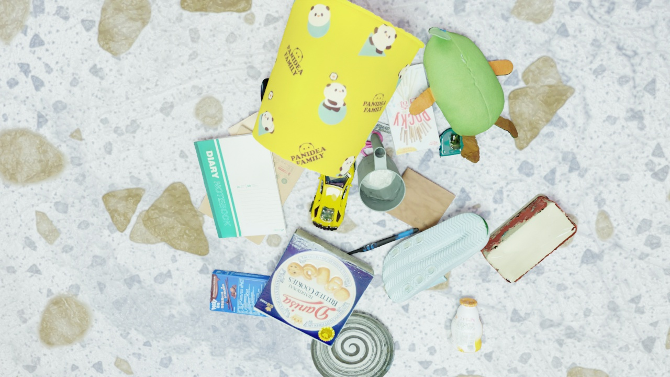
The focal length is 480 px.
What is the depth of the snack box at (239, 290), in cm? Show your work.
Edge pixels: (211, 275), (267, 281)
Physical size ≈ 11.8 cm
Apparent size = √((267 − 211)² + (281 − 275)²) = 56 px
Distance = focal length × physical size / apparent size = 480 × 11.8 / 56 = 101.1 cm
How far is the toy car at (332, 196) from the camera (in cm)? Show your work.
Edge pixels: (351, 164), (336, 229)
Physical size ≈ 13.2 cm
Apparent size = √((351 − 336)² + (229 − 164)²) = 67 px
Distance = focal length × physical size / apparent size = 480 × 13.2 / 67 = 94.6 cm
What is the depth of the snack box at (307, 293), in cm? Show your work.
Edge pixels: (337, 248), (293, 328)
Physical size ≈ 18.4 cm
Apparent size = √((337 − 293)² + (328 − 248)²) = 91 px
Distance = focal length × physical size / apparent size = 480 × 18.4 / 91 = 97.1 cm
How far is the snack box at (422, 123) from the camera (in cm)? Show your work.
Edge pixels: (405, 69), (422, 150)
Physical size ≈ 15.6 cm
Apparent size = √((422 − 405)² + (150 − 69)²) = 83 px
Distance = focal length × physical size / apparent size = 480 × 15.6 / 83 = 90.2 cm
